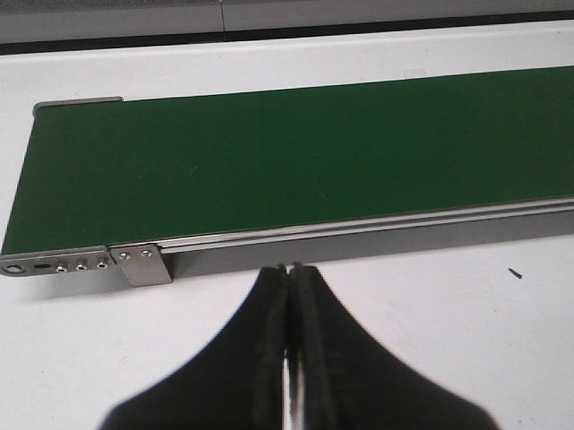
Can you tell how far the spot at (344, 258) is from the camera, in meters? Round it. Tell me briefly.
Looking through the camera, the spot at (344, 258) is about 0.40 m away.
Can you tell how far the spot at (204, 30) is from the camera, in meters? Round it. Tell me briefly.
Looking through the camera, the spot at (204, 30) is about 0.56 m away.
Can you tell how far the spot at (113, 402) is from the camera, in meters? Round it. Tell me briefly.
Looking through the camera, the spot at (113, 402) is about 0.33 m away.
